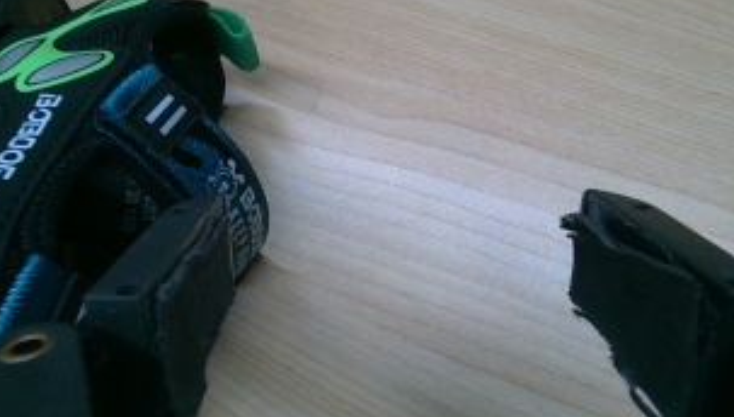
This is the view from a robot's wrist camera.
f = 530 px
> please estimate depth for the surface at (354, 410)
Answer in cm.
14.5 centimetres, roughly.
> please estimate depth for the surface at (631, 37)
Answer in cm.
20.0 centimetres, roughly.
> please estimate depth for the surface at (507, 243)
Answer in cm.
16.4 centimetres, roughly.
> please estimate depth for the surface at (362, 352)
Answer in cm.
15.2 centimetres, roughly.
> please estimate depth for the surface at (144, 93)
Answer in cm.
11.8 centimetres, roughly.
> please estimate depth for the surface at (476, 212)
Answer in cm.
17.0 centimetres, roughly.
